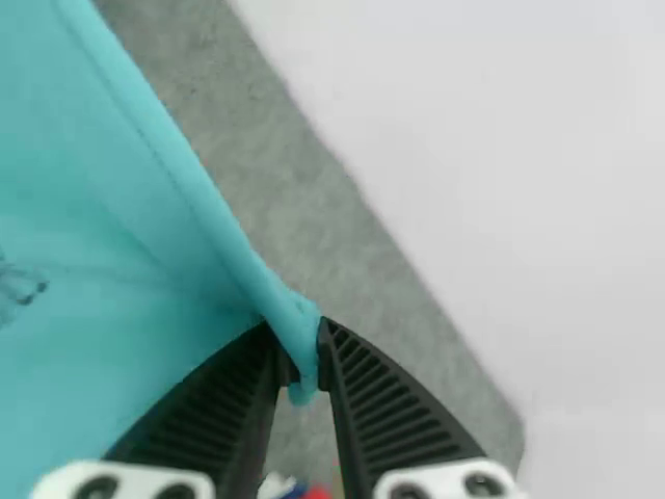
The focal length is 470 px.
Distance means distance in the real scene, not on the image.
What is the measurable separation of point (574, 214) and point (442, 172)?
0.116m

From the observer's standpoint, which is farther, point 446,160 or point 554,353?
point 554,353

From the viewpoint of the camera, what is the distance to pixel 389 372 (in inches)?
4.15

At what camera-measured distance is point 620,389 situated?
1.741ft

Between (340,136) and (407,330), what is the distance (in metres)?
0.196

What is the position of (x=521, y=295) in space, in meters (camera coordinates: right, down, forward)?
(0.187, 0.048, 0.492)

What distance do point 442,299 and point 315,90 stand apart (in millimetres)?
263

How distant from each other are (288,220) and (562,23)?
0.754 ft

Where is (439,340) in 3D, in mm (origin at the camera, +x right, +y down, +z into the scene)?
(102, 96, 497)

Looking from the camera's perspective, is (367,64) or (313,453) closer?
(313,453)

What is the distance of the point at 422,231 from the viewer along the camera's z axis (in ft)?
1.561

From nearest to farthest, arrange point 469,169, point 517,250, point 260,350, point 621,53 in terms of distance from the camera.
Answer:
point 260,350 → point 621,53 → point 469,169 → point 517,250

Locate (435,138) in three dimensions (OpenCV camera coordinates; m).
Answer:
(0.079, -0.094, 0.397)

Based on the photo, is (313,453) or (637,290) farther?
(637,290)

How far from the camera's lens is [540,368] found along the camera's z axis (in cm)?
56.4

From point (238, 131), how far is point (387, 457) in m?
0.306

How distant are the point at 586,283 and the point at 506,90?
0.210m

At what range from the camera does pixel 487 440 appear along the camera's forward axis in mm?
529

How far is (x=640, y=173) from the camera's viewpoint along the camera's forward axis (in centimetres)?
35.3

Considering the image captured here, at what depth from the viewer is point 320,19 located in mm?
368

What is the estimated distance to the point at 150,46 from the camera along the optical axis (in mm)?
307

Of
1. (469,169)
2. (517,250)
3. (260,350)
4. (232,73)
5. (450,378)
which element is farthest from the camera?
(450,378)

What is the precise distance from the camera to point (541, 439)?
0.617 meters
